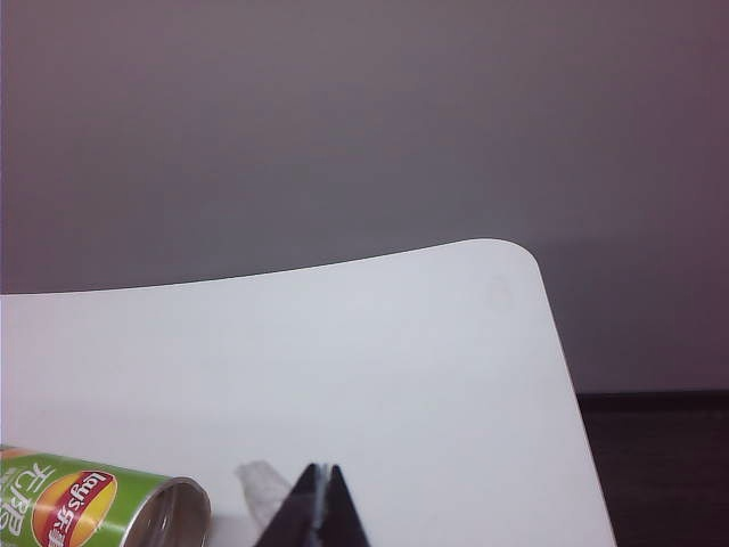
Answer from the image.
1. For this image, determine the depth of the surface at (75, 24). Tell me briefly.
0.669 m from the camera.
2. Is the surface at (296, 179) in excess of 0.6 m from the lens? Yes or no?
Yes
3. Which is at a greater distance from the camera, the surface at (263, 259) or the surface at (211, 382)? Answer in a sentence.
The surface at (263, 259) lies farther out.
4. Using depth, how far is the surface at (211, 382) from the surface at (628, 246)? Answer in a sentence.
The distance is about 0.691 m.
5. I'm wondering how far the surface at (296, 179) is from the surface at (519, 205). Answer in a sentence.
That's roughly 0.344 m.
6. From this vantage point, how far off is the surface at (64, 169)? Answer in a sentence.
Its depth is about 0.816 m.
